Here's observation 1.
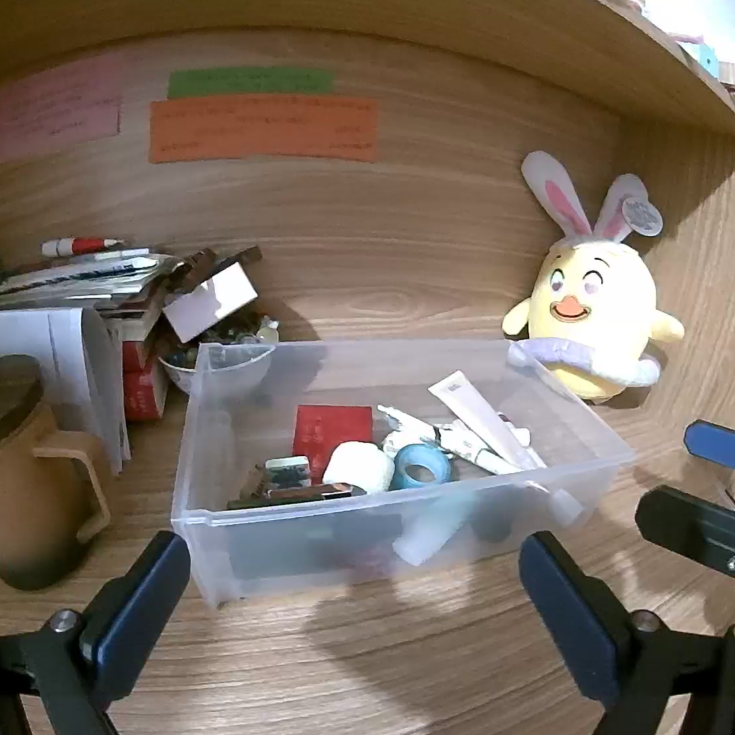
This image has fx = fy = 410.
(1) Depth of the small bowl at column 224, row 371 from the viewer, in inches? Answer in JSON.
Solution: {"answer_in": 11.1}
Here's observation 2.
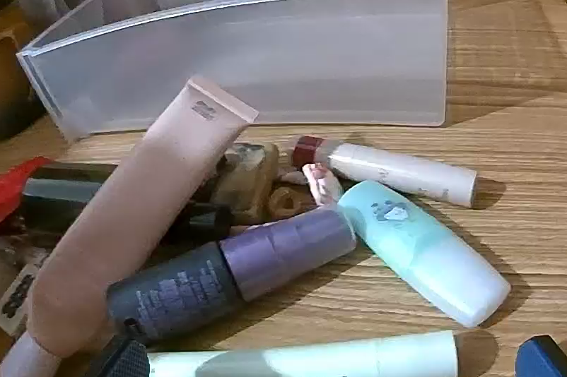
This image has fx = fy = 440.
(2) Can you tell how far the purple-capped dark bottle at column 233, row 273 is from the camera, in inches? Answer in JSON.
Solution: {"answer_in": 5.4}
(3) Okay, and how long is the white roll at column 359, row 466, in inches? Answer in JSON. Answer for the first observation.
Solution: {"answer_in": 1.5}
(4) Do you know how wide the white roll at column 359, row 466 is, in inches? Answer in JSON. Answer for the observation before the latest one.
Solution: {"answer_in": 1.0}
